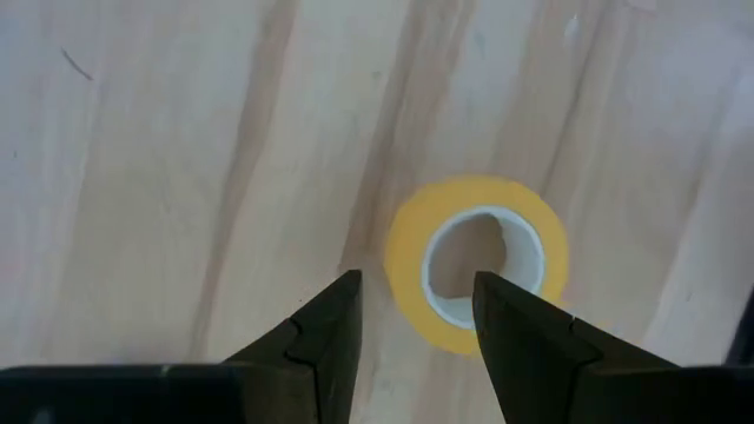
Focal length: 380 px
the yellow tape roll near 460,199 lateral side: Right
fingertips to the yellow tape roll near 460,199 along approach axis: 0.02 m
